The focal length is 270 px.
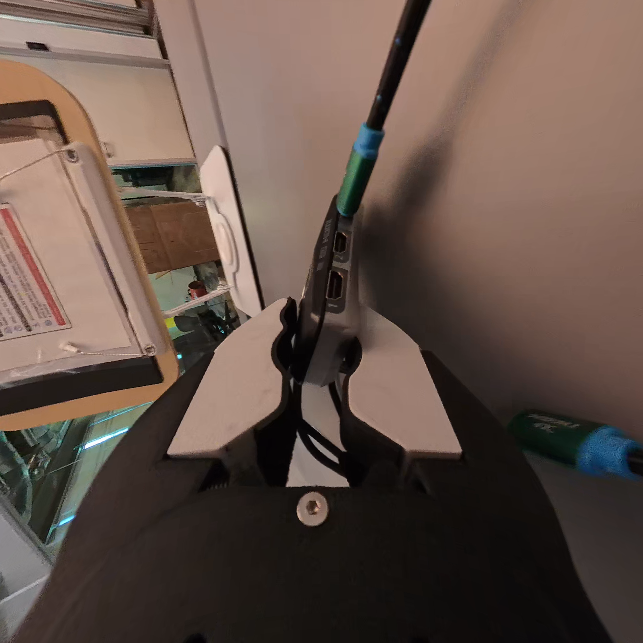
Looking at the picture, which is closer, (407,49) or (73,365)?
(407,49)

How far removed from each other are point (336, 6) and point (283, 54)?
0.057 meters

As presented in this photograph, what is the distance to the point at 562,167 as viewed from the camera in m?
0.079

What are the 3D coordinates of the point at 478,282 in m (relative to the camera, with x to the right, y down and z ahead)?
(0.064, -0.016, 0.110)

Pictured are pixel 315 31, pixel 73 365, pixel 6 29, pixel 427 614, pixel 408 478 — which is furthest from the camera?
pixel 6 29

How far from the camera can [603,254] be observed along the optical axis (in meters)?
0.077

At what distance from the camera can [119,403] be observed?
13.13 inches

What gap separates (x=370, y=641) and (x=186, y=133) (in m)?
4.304

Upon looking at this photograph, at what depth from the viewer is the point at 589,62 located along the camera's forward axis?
0.225 feet

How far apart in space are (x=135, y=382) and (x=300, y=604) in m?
0.363

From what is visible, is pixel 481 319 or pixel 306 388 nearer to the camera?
pixel 481 319

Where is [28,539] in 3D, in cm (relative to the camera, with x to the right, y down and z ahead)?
(-240.3, 179.2, 221.6)

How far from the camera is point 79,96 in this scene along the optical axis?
2753 millimetres

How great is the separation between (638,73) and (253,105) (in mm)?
239

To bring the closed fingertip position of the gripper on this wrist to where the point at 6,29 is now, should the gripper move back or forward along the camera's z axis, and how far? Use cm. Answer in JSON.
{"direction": "forward", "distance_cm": 224.3}

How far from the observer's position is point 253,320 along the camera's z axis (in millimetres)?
109

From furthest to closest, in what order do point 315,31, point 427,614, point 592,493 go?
point 315,31, point 592,493, point 427,614

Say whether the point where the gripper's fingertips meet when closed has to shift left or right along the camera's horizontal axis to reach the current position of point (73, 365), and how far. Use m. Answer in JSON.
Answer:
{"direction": "left", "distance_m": 0.281}

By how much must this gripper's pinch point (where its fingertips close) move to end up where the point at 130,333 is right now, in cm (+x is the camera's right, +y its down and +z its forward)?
(-21.5, 2.2, 16.0)

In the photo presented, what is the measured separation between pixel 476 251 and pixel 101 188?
0.317 metres

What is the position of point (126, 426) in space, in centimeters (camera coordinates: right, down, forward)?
(-347.3, 186.7, 481.2)

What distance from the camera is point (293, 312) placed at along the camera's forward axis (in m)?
0.123

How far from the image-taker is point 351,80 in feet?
0.433

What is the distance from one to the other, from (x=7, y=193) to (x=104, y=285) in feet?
0.345

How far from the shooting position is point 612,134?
6.9cm

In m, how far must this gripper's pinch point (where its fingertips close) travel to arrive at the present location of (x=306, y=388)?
0.198

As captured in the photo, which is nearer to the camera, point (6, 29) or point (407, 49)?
point (407, 49)
